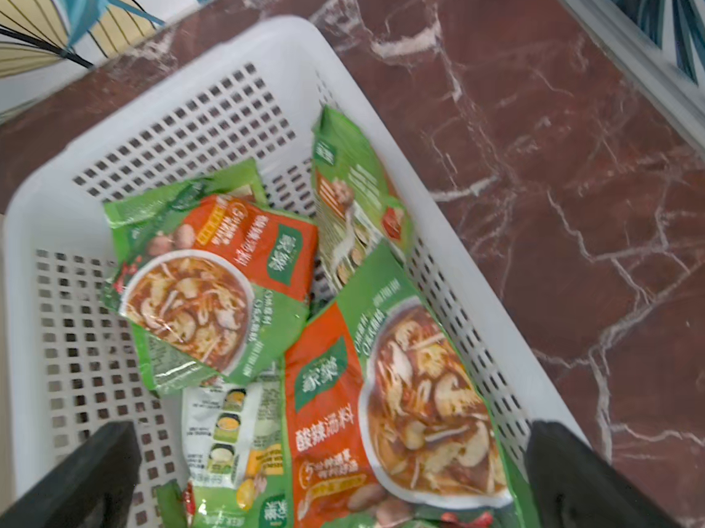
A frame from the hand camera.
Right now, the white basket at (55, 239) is 313 millimeters from the gripper tips.
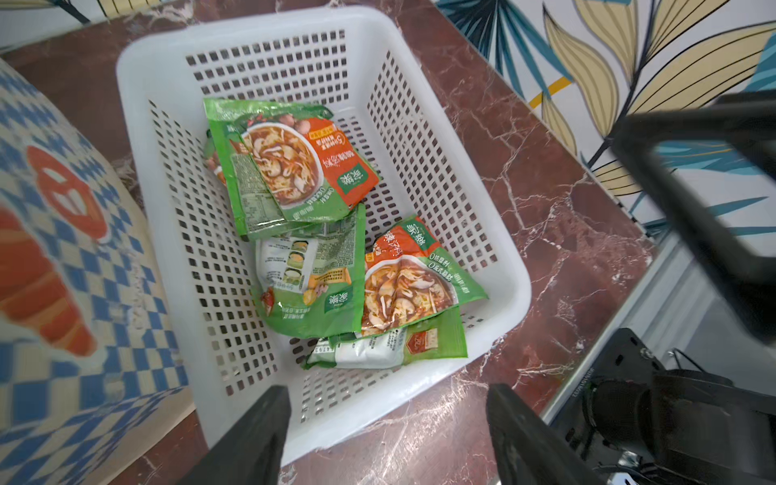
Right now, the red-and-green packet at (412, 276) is 183 millimeters from the gripper tips.
